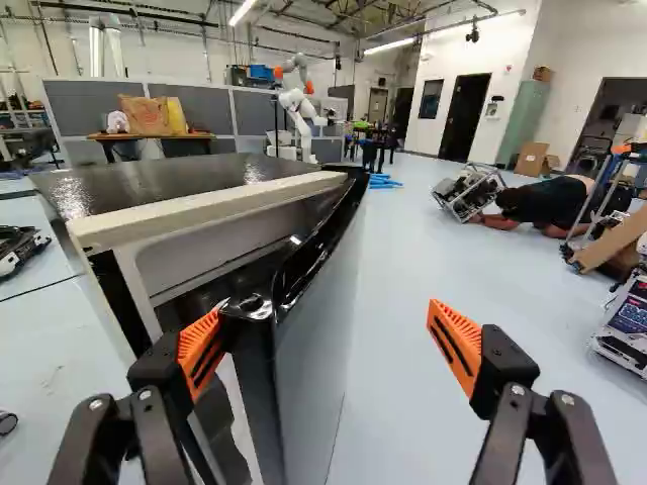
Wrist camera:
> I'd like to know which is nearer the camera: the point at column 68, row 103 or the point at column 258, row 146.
the point at column 68, row 103
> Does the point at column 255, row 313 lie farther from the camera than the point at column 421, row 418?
no
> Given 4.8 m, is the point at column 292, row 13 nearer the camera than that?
no
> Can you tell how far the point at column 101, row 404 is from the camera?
around 0.10 m
